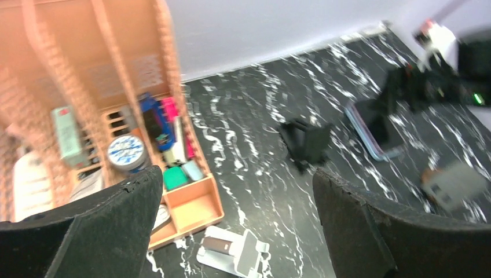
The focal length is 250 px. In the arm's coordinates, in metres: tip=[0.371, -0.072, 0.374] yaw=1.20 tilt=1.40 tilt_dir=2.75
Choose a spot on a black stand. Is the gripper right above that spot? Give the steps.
Black stand: pixel (307, 142)
Going straight down, the gripper lands at: (216, 243)
Gap right in the picture ≈ 0.170 m
Gap up in the picture ≈ 0.187 m
Picture right, in the arm's axes = (cos(yaw), sin(yaw)) = (cos(1.20), sin(1.20)) = (0.362, 0.932)
Picture up, in the arm's axes = (-sin(yaw), cos(yaw)) = (-0.932, 0.362)
Move = gap right × picture right + gap up × picture up = 0.170 × (0.362, 0.932) + 0.187 × (-0.932, 0.362) = (-0.113, 0.226) m
New position = tip + move = (0.371, -0.072) + (-0.113, 0.226) = (0.258, 0.154) m
Distance to move = √((-0.113)² + 0.226²) = 0.253 m
Lined up (within 0.02 m)? 0.253 ≥ 0.02, so no
